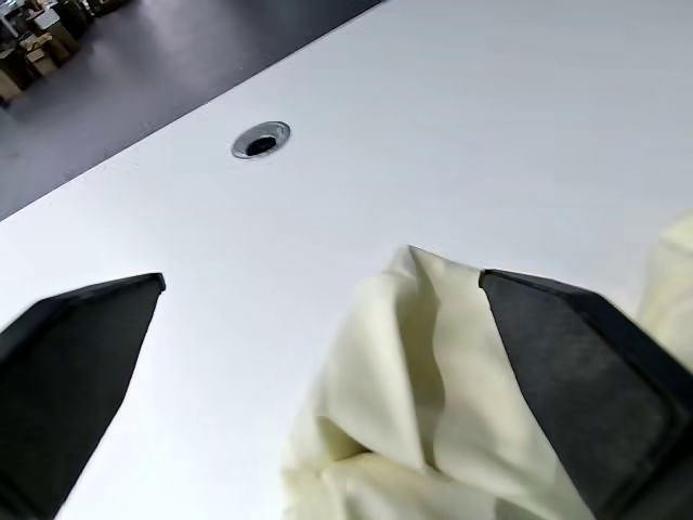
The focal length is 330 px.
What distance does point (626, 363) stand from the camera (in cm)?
5.1

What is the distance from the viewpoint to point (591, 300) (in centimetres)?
6.3

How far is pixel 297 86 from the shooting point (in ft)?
1.283

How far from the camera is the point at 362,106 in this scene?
1.052ft

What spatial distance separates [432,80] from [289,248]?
0.721ft

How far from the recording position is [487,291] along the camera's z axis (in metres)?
0.096

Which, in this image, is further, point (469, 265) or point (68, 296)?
point (469, 265)

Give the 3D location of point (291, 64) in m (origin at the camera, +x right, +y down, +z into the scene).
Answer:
(-0.073, -0.280, 0.439)

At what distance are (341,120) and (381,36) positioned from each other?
0.178 m

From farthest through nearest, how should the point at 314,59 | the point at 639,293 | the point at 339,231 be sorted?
the point at 314,59 > the point at 339,231 > the point at 639,293

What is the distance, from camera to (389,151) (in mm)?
265

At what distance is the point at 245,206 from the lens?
279 millimetres

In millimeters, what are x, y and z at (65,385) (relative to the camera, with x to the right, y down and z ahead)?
(-53, 21, 62)

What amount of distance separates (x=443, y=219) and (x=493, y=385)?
0.355ft

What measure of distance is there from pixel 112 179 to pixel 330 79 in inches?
11.09

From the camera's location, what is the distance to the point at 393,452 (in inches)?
4.97

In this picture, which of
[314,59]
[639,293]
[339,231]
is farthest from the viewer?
[314,59]

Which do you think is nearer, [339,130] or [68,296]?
[68,296]

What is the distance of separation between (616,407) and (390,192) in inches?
7.92

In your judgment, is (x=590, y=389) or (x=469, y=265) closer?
(x=590, y=389)

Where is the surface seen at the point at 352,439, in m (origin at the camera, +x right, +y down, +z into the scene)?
(0.003, 0.068, 0.135)

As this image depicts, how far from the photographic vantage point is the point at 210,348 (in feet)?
0.656

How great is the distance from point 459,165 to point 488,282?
163mm
